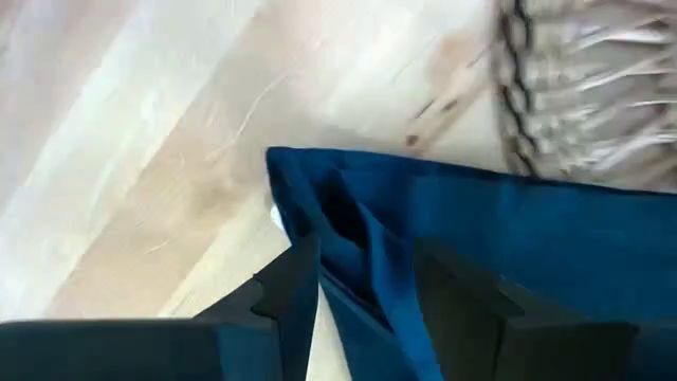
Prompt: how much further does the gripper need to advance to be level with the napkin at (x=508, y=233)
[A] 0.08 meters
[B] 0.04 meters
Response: B

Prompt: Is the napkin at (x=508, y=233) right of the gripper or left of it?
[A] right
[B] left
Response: A

